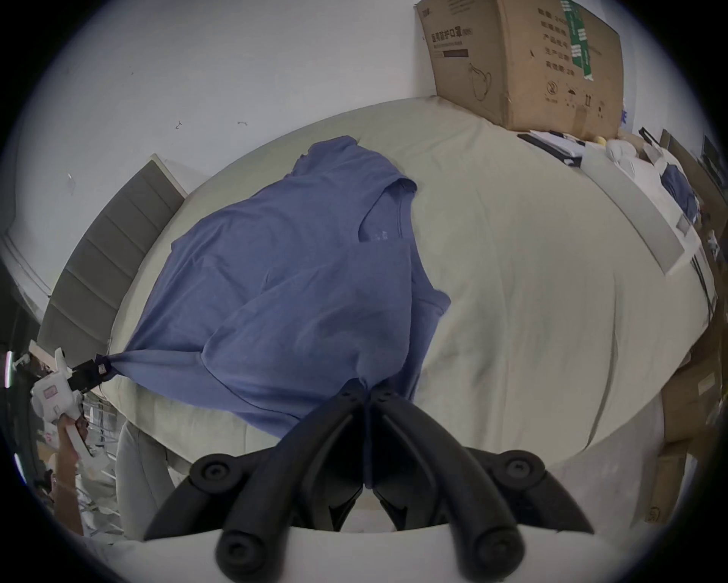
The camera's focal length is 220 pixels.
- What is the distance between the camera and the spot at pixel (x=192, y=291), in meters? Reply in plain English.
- The distance from the camera to the spot at pixel (x=192, y=291) is 0.281m.
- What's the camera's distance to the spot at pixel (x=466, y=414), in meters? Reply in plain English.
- Measured from the camera, the spot at pixel (x=466, y=414) is 0.131m away.
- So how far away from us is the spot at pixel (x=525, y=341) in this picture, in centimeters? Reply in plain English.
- The spot at pixel (x=525, y=341) lies at roughly 14.4cm from the camera.
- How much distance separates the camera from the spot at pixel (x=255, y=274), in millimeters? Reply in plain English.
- In this image, the depth of the spot at pixel (x=255, y=274) is roughly 262mm.
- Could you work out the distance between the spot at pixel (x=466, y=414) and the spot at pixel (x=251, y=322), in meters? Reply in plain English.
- The vector from the spot at pixel (x=466, y=414) to the spot at pixel (x=251, y=322) has a length of 0.224m.
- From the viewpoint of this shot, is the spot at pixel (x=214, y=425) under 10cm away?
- No.
